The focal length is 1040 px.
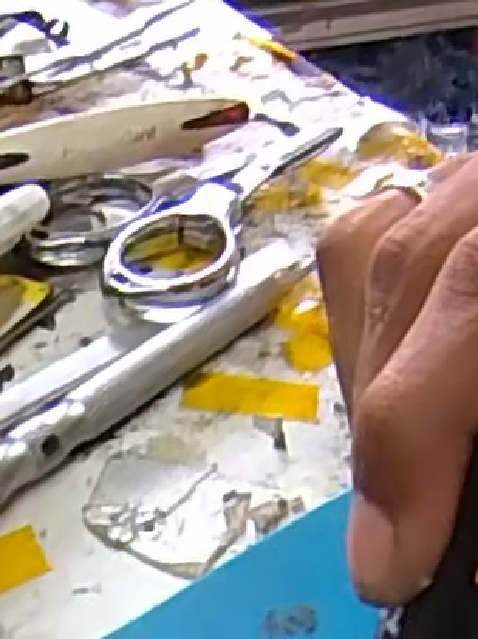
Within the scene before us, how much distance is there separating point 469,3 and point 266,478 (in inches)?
49.64

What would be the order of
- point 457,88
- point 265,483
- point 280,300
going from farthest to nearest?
point 457,88
point 280,300
point 265,483

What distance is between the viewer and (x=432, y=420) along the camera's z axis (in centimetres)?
12.1

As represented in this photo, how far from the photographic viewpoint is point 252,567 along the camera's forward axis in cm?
17.3

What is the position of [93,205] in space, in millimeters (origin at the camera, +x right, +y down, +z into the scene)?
(-34, -27, 245)

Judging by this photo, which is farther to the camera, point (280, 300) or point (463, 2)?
point (463, 2)

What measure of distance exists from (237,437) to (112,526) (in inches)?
1.15

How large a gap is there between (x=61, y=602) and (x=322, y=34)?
1.171 metres

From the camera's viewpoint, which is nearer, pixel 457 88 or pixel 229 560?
pixel 229 560

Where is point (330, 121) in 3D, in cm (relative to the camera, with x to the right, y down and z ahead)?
(2.5, -5.5, 28.5)

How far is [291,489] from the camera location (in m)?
0.187

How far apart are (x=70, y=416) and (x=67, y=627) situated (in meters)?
0.036

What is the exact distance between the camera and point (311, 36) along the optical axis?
1257 millimetres

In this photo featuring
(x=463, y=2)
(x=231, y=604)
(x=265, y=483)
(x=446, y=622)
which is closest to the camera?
(x=446, y=622)

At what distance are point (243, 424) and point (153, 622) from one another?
0.044m

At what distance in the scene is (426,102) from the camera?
1613 mm

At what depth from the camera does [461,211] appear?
13.8cm

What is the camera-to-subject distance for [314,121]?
11.20 inches

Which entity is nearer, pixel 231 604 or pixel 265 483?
pixel 231 604

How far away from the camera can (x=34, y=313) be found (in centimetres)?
21.3

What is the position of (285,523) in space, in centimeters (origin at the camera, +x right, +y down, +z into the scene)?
(0.8, 3.4, 17.9)

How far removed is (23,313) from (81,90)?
9.9cm

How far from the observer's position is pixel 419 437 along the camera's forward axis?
0.397ft
